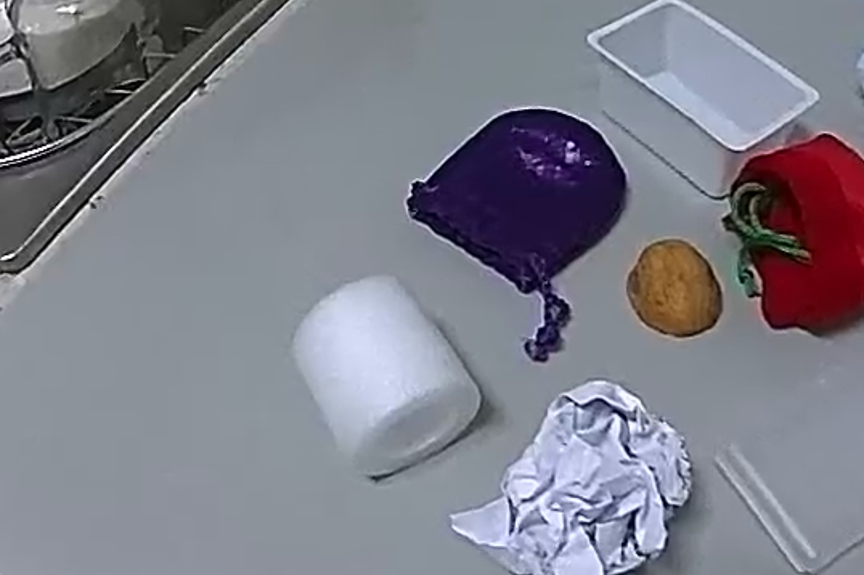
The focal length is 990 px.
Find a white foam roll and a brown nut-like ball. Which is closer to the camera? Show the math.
White foam roll: at (397, 395), depth ≈ 27.7 cm
Brown nut-like ball: at (673, 288), depth ≈ 33.2 cm
Compare the depths: 27.7 < 33.2
Closer to the camera: white foam roll
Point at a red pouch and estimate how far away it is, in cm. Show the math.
Position in the image: (824, 230)
Edge pixels: (781, 150), (860, 308)
Apparent span = √((860 − 781)² + (308 − 150)²) = 177 px
True span ≈ 6.0 cm
Depth = focal length × true span ÷ apparent span = 990 × 6.0 ÷ 177 = 33.6 cm
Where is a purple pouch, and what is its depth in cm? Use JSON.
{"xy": [530, 193], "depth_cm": 35.5}
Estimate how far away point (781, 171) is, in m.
0.316
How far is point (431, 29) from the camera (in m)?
0.426
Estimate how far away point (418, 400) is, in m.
0.279
